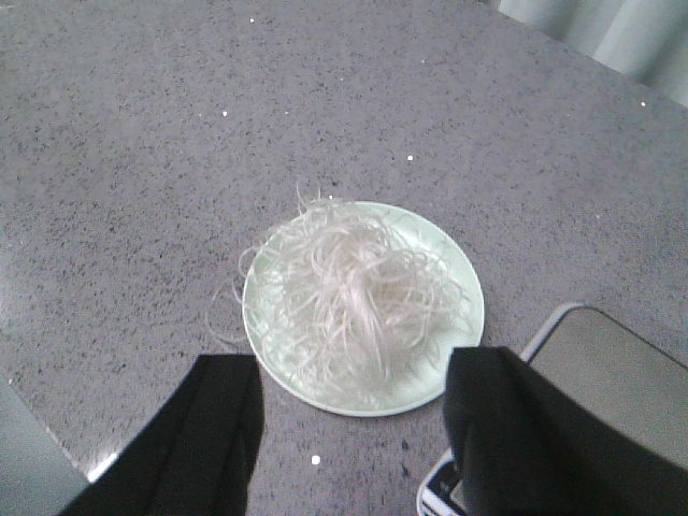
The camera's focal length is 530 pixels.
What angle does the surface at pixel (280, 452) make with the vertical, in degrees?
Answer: 90
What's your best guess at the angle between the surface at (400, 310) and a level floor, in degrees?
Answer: 39
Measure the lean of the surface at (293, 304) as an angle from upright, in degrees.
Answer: 20
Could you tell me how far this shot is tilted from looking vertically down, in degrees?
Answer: 32
